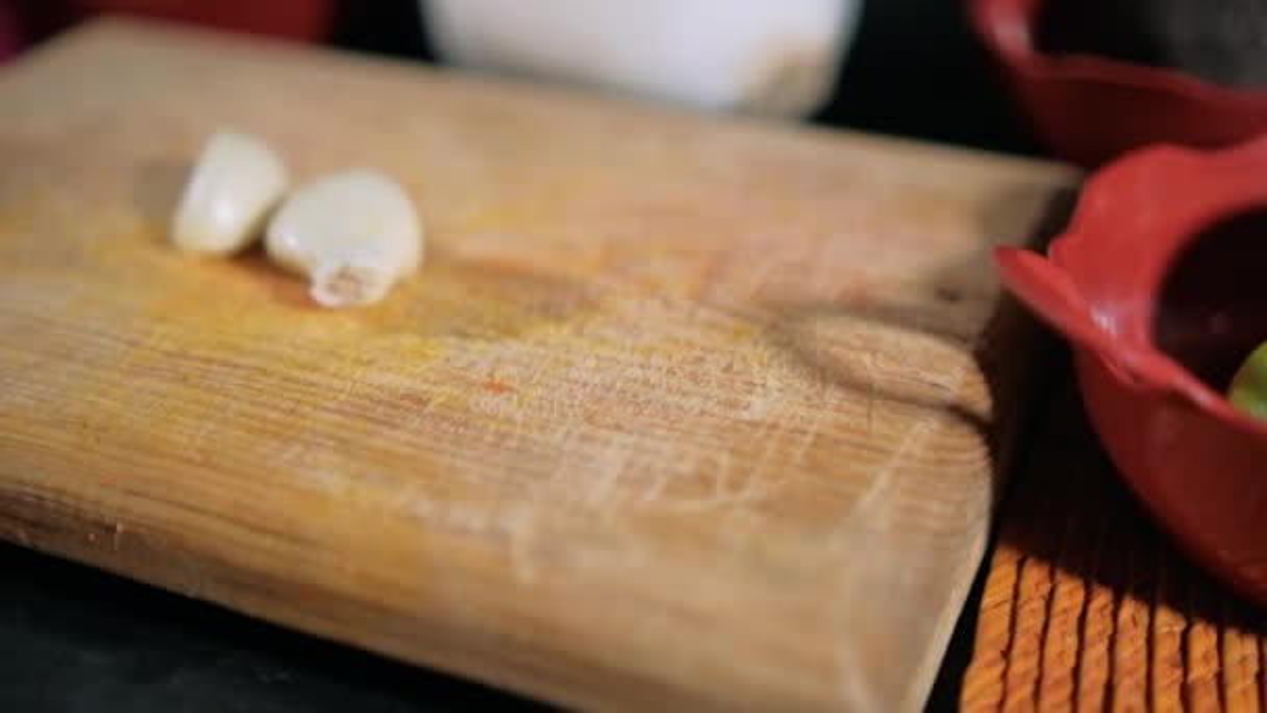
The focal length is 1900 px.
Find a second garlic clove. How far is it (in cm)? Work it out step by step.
Pixel: (349, 236)
Opposite edges: (265, 238), (421, 236)
Span in the image = sqrt((421 - 265)^2 + (238 - 236)^2) = 156 px
Physical span ≈ 2.3 cm
Depth = focal length * physical span / span in the image = 1900 * 2.3 / 156 = 28.0 cm
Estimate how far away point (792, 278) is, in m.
0.28
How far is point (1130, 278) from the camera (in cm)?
27.1
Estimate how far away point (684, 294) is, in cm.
27.6
